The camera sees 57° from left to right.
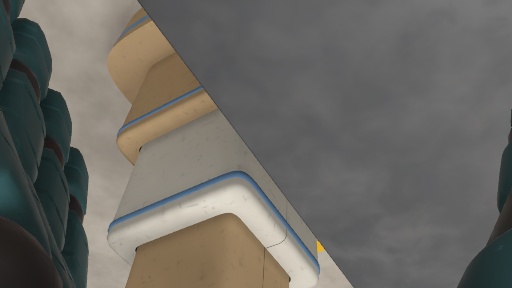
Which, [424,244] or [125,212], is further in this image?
[125,212]

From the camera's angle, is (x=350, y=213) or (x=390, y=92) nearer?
(x=390, y=92)

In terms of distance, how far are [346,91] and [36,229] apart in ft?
0.993

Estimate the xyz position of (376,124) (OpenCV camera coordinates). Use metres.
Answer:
(0.092, -0.015, 0.364)

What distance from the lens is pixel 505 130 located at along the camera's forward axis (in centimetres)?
36.1

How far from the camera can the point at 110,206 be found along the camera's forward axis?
5.575 ft

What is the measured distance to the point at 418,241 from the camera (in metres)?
0.444

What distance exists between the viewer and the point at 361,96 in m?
0.350

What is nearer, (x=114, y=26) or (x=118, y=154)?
(x=114, y=26)

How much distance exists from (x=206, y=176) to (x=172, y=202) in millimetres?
62

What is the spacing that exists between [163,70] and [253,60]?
28.56 inches

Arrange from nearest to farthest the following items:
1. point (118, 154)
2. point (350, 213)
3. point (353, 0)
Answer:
point (353, 0)
point (350, 213)
point (118, 154)

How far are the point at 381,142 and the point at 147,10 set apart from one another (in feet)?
0.659

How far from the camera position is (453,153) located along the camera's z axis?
1.238 ft

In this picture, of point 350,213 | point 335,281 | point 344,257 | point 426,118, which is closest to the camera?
point 426,118

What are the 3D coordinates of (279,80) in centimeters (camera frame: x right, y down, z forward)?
(1.7, -4.6, 34.5)

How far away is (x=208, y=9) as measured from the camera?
1.033ft

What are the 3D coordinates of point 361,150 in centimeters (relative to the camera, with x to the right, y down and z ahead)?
(8.4, 0.5, 38.1)

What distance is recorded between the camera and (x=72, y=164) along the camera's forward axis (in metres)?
0.192

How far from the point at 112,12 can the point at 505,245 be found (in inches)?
49.97

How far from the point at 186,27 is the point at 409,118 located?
0.582 feet

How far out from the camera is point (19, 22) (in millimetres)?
160

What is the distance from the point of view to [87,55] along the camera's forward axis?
1.323m
